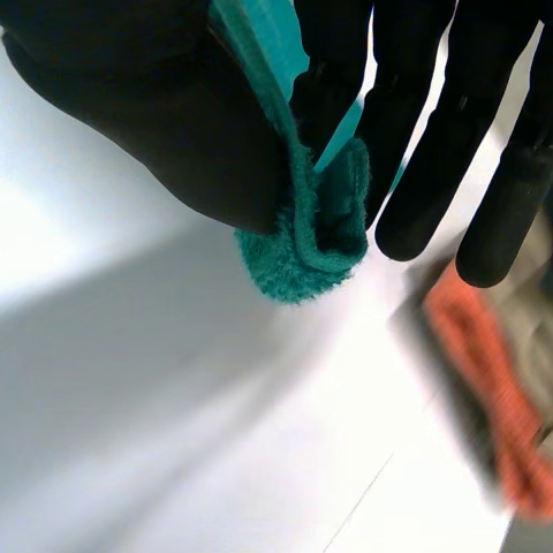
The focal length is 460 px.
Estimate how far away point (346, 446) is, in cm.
29.1
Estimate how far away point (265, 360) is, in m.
0.274
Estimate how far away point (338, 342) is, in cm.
31.7
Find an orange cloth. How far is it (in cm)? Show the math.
Pixel: (459, 316)
Edges: (443, 273), (548, 518)
Size in the image = √((548 - 443)² + (518 - 273)²) = 267 px
Physical size ≈ 18.3 cm
Distance from the camera = focal length × physical size / size in the image = 460 × 18.3 / 267 = 31.5 cm
